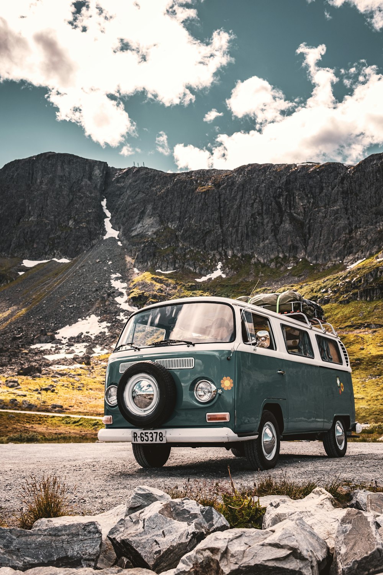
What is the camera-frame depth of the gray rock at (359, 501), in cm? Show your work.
Edge pixels: (364, 489), (359, 510)
Physical span parallel to the image plane ≈ 23.8 cm
Apparent span = √((364 − 359)² + (510 − 489)²) = 22 px
Focal length ≈ 430 px
Distance from the camera = focal length × physical span ÷ apparent span = 430 × 23.8 ÷ 22 = 465.2 cm
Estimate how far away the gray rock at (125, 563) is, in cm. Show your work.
Edge pixels: (120, 558), (132, 567)
Physical span parallel to the image plane ≈ 13.1 cm
Apparent span = √((132 − 120)² + (567 − 558)²) = 15 px
Distance from the camera = focal length × physical span ÷ apparent span = 430 × 13.1 ÷ 15 = 375.5 cm
